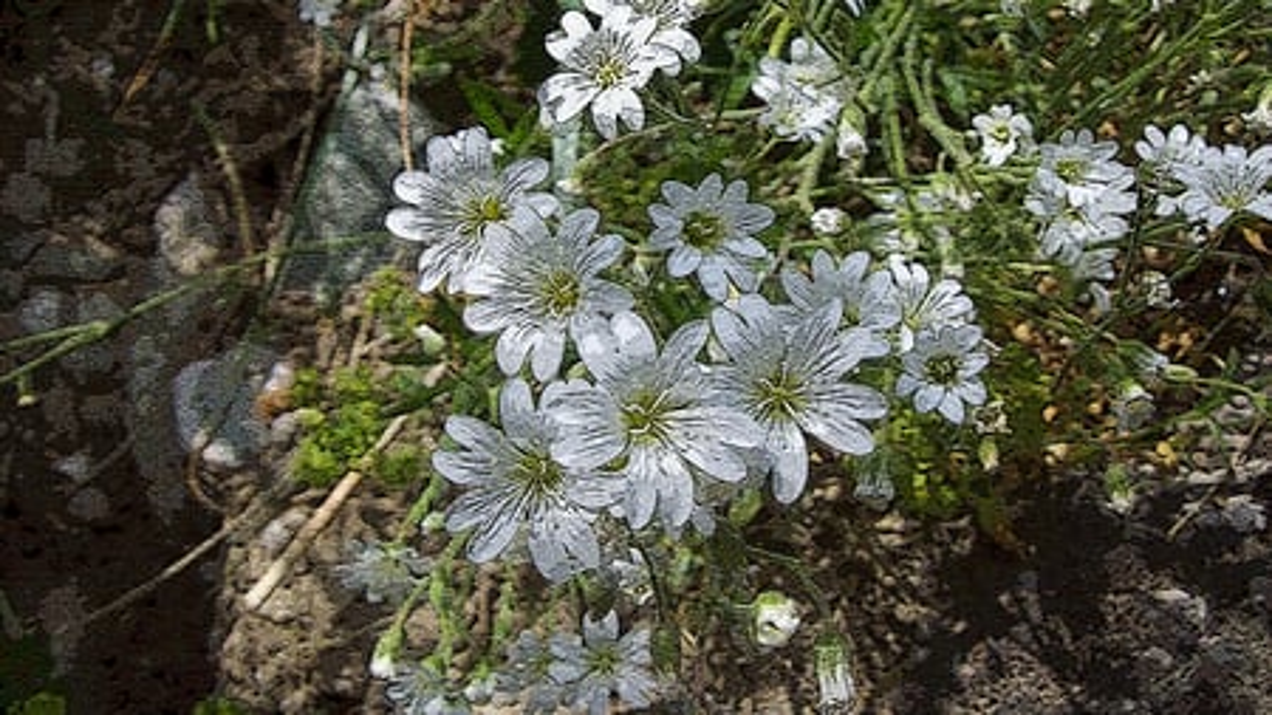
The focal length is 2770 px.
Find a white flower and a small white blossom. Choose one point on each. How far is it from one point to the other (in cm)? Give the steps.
White flower: at (651, 419), depth ≈ 29.5 cm
Small white blossom: at (521, 487), depth ≈ 30.4 cm
Difference in the image plane ≈ 1.6 cm
Depth difference = 30.4 - 29.5 = 0.9 cm
Total distance = sqrt(difference in the image plane^2 + depth difference^2) = sqrt(1.6^2 + 0.9^2) = 1.8 cm
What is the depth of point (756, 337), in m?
0.299
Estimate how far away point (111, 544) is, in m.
0.420
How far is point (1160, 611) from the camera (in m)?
0.394
